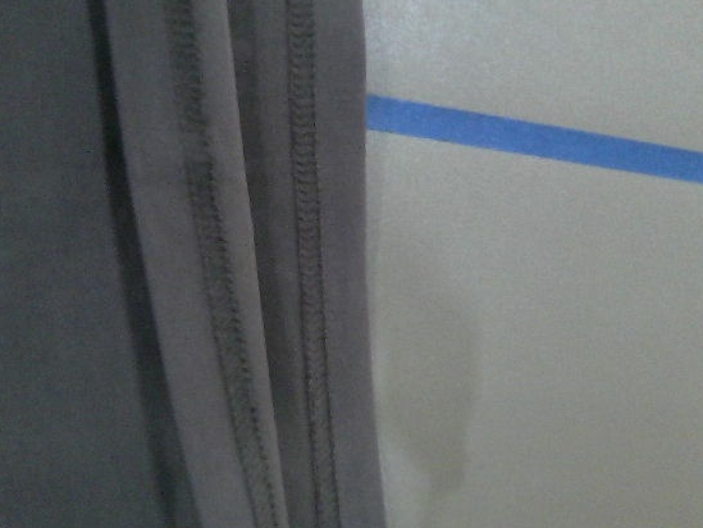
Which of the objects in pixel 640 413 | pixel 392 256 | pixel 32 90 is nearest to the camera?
pixel 32 90

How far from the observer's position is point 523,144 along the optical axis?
0.183 m

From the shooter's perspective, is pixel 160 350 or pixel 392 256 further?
pixel 392 256

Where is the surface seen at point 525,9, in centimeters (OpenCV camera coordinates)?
(5.3, -7.7, 18.1)

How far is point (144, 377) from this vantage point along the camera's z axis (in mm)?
156

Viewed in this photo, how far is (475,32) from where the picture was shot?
0.582 ft

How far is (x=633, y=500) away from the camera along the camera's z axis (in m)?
0.201

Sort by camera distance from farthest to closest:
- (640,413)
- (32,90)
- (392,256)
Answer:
(640,413) > (392,256) > (32,90)

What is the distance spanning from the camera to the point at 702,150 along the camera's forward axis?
0.199 m

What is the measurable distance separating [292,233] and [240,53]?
49 mm

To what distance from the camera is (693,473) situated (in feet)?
0.677

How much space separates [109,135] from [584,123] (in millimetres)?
141

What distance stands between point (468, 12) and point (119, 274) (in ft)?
0.409

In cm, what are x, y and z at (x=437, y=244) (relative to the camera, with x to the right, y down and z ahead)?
(2.6, -0.6, 17.8)

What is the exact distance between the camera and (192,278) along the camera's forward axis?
0.148 metres

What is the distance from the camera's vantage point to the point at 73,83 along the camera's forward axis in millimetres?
147

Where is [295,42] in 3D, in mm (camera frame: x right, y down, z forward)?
(-15, -58, 155)

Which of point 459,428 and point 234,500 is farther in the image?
point 459,428

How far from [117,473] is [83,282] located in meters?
0.053

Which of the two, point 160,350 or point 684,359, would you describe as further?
point 684,359

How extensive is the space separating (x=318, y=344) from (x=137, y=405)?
0.051m

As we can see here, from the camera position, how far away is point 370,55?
6.67 inches

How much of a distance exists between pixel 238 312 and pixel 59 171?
0.058 metres
